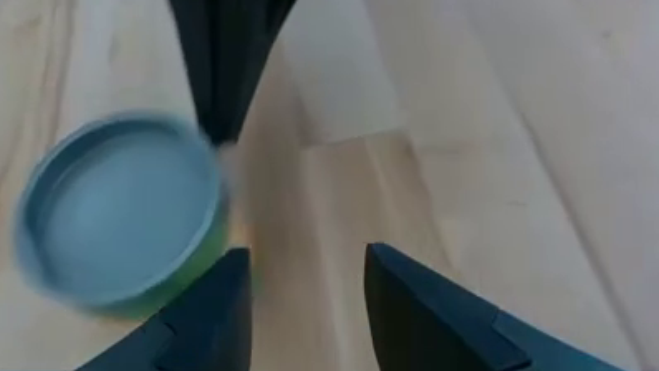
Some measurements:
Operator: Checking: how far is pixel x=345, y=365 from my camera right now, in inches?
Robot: approximately 7.0 inches
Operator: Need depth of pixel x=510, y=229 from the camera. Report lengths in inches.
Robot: approximately 7.8 inches
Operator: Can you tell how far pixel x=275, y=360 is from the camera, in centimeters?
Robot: approximately 18.1 centimeters
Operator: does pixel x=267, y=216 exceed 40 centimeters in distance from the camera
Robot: nope
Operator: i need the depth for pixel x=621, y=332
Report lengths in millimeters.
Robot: approximately 179 millimeters
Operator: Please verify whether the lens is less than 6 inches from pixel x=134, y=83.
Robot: nope
